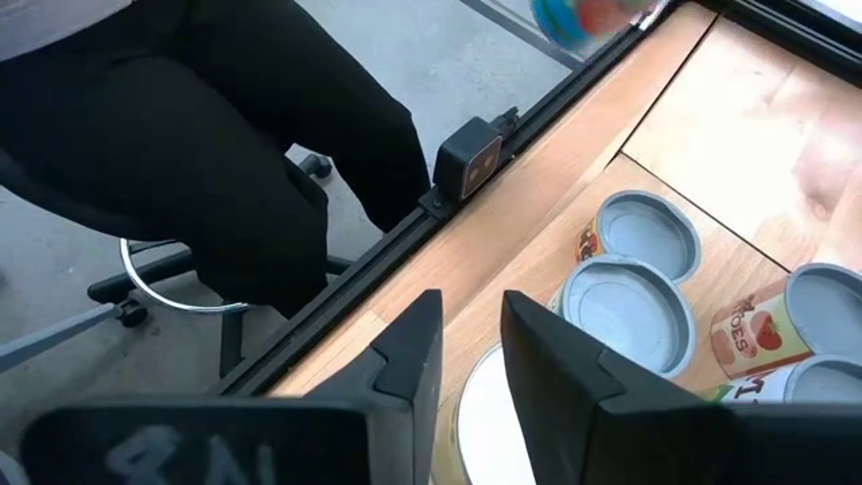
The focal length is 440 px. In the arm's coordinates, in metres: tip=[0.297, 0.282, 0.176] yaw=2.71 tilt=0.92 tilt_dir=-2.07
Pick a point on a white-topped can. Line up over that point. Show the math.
White-topped can: pixel (478, 425)
Spot straight below the gripper: (420, 431)
Offset right in the picture ≈ 0.009 m
Offset up in the picture ≈ -0.019 m
Picture right, in the arm's axes = (cos(yaw), sin(yaw)) = (cos(2.71), sin(2.71)) = (-0.908, 0.418)
Picture up, in the arm's axes = (-sin(yaw), cos(yaw)) = (-0.418, -0.908)
Move = offset right · picture right + offset up · picture up = 0.009 · (-0.908, 0.418) + (-0.019) · (-0.418, -0.908) = (0.000, 0.021) m
Goal = tip + move = (0.297, 0.282) + (0.000, 0.021) = (0.297, 0.303) m
Length of the move = √(0.000² + 0.021²) = 0.021 m
Lined up before moving (within 0.02 m)? 0.021 ≥ 0.02, so no
